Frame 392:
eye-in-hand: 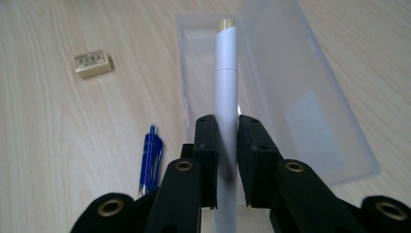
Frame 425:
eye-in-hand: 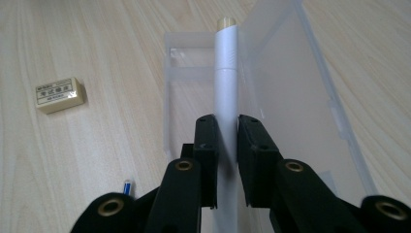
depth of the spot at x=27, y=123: 17.3 cm
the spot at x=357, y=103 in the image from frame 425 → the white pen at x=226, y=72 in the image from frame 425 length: 18.5 cm
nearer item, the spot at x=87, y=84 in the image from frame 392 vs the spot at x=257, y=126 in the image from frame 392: the spot at x=257, y=126 in the image from frame 392
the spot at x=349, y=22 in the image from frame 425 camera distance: 25.9 cm
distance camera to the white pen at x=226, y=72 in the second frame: 9.4 cm
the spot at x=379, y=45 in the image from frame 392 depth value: 27.5 cm
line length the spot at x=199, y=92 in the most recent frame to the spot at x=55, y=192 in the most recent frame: 13.9 cm
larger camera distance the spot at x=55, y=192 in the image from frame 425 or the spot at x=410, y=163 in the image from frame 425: the spot at x=410, y=163 in the image from frame 425
